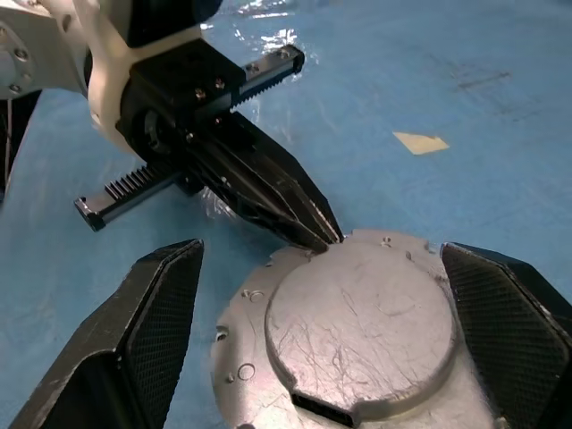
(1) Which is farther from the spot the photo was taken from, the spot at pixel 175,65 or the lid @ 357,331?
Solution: The spot at pixel 175,65
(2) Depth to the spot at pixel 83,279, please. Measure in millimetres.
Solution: 197 millimetres
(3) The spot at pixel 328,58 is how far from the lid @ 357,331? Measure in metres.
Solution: 0.331 metres
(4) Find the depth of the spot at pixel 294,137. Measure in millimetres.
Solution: 263 millimetres
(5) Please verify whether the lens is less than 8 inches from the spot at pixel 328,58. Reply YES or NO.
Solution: NO
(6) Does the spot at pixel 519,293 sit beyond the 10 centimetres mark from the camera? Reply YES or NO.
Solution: NO
